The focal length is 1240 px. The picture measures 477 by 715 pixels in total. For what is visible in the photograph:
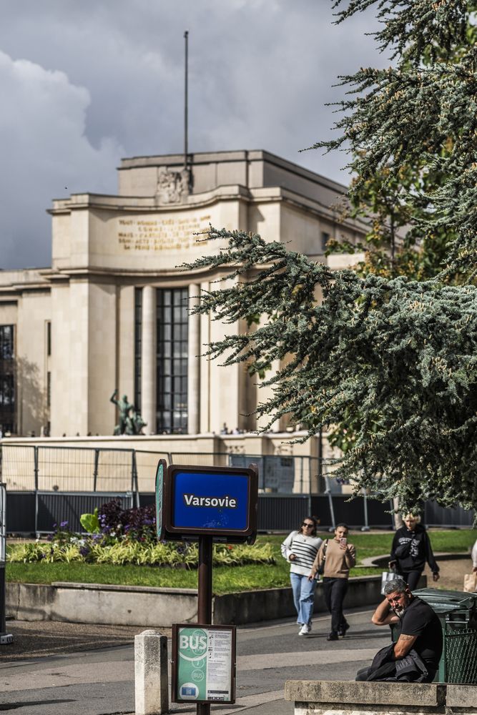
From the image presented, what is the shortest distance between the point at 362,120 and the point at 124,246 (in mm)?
61854

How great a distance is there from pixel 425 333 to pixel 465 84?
2360mm

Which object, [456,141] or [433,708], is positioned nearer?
[433,708]

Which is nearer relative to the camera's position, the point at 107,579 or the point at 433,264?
the point at 107,579

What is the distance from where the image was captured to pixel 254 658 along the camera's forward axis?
49.7 ft

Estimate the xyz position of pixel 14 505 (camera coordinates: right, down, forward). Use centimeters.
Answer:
(-548, 363, 3042)

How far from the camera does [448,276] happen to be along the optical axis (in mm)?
11609

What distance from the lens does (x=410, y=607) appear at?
9.99 metres

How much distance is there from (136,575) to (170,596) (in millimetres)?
2256

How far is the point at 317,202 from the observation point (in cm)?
7306

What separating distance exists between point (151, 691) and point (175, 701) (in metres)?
2.98

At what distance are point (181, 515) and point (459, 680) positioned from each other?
3886 mm

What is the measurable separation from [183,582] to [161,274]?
53.5 metres

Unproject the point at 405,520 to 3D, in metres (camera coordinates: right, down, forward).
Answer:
(2.34, 2.28, 17.36)

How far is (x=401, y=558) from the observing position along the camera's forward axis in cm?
1766

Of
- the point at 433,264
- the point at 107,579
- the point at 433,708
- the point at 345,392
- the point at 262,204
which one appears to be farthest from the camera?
the point at 262,204

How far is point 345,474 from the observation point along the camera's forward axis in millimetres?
11039

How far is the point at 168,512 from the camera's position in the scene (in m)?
8.28

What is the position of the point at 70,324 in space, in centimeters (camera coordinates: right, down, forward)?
(-982, -190, 7256)

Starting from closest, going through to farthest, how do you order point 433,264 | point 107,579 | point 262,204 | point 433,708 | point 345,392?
point 433,708
point 345,392
point 107,579
point 433,264
point 262,204

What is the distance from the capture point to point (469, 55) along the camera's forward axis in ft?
38.6

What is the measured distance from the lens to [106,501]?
30281 millimetres

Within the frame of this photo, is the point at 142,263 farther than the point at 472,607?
Yes
